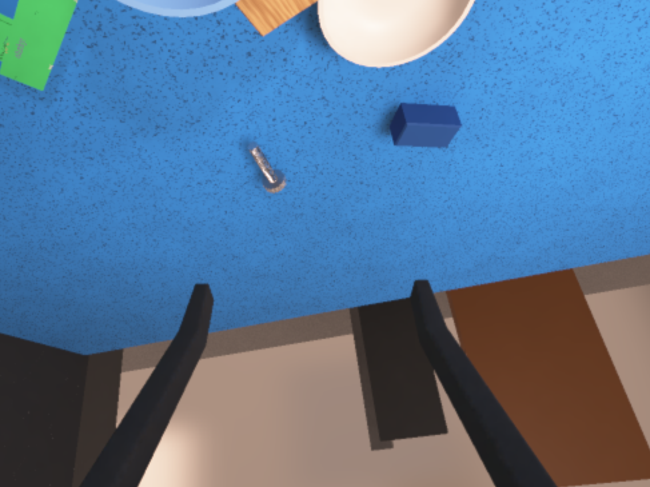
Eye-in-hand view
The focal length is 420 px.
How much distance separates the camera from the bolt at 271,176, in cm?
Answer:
40.8
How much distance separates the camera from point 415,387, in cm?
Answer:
165.5
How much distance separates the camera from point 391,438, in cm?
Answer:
159.8
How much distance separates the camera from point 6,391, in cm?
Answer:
73.5
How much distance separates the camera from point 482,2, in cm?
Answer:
29.1
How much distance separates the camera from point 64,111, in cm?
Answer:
32.3
